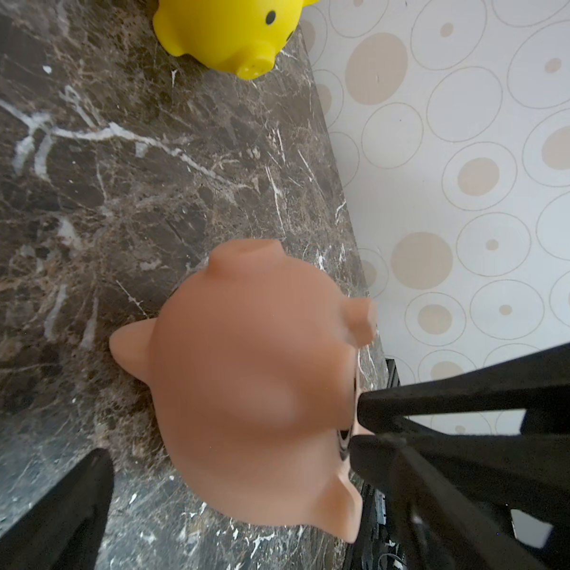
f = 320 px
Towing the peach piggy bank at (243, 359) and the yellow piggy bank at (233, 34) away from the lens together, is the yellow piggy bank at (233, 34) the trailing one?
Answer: No
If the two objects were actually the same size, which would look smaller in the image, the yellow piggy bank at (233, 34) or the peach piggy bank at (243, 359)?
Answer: The yellow piggy bank
